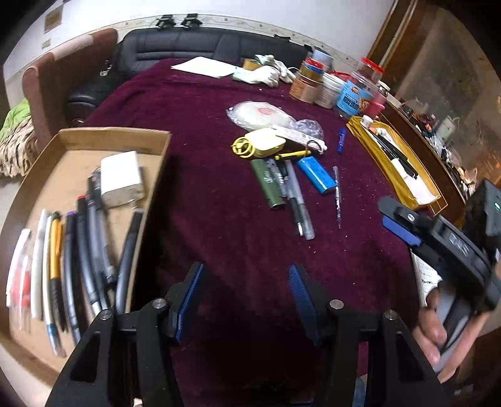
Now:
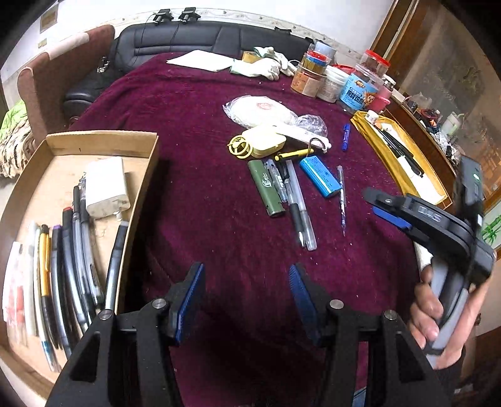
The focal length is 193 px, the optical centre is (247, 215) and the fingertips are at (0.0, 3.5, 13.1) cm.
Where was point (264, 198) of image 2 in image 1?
[265, 192]
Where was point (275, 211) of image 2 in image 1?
[276, 203]
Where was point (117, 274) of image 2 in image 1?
[132, 254]
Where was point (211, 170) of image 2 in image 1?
[217, 167]
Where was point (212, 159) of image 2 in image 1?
[218, 157]
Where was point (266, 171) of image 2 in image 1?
[268, 169]
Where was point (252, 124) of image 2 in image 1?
[254, 127]
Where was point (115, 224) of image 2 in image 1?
[130, 211]
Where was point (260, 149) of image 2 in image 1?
[262, 150]
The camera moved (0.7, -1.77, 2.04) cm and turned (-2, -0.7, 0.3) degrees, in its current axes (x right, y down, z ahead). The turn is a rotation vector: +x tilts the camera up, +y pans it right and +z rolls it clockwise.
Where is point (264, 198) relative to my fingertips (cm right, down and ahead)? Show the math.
Same point in image 1: (265, 192)
Lens distortion: small
Corrected for the turn = (265, 192) rotated by (2, 0.7, -0.3) degrees = (267, 185)
Shift in y = 185 - 198 = -13 px
Pixels from centre = 185 - 215 = -30 px
Depth = (focal length * move down - pixels from centre * move ahead) / shift = (193 * (-1.77) - (-30) * 2.04) / (-13) = (-341.61 - (-61.2)) / (-13) = -280.41 / (-13) = 21.6 cm
Right of the camera = (x - centre x) * depth / focal length = (264 - 247) * 21.6 / 193 = 1.9 cm
Down from the camera = (y - centre y) * depth / focal length = (198 - 215) * 21.6 / 193 = -1.9 cm
Offset = (right, down, depth) - fingertips = (1.9, -1.9, 21.6) - (0.0, 3.5, 13.1) = (1.9, -5.4, 8.5) cm
Between the fingers? no
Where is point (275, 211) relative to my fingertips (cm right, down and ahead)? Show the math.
Same point in image 1: (276, 203)
Lens distortion: small
Corrected for the turn = (276, 203) rotated by (2, 0.7, -0.3) degrees = (278, 196)
Shift in y = 196 - 211 = -15 px
Pixels from centre = 196 - 215 = -19 px
Depth = (focal length * move down - pixels from centre * move ahead) / shift = (193 * (-1.77) - (-19) * 2.04) / (-15) = (-341.61 - (-38.76)) / (-15) = -302.85 / (-15) = 20.2 cm
Right of the camera = (x - centre x) * depth / focal length = (275 - 247) * 20.2 / 193 = 2.9 cm
Down from the camera = (y - centre y) * depth / focal length = (211 - 215) * 20.2 / 193 = -0.4 cm
Offset = (right, down, depth) - fingertips = (2.9, -0.4, 20.2) - (0.0, 3.5, 13.1) = (2.9, -3.9, 7.1) cm
Between the fingers? no
